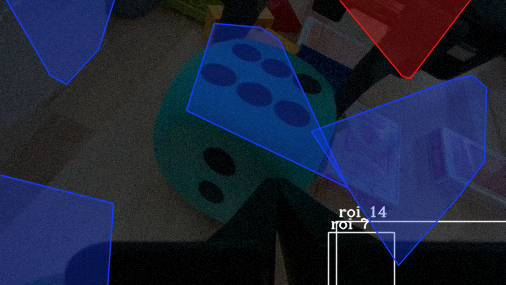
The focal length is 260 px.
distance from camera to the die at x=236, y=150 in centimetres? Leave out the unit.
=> 10.9
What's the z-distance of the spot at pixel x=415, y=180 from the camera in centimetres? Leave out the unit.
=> 24.3
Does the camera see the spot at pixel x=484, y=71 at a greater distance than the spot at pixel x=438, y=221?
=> Yep
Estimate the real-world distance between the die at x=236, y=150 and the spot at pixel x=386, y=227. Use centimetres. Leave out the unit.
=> 16.5
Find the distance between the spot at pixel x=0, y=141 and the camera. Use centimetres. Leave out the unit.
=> 15.6
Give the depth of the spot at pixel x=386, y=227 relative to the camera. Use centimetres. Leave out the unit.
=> 20.7
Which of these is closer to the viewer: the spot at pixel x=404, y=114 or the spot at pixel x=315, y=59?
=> spot at pixel x=315, y=59
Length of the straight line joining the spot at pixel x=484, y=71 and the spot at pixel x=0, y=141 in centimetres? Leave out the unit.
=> 60.3
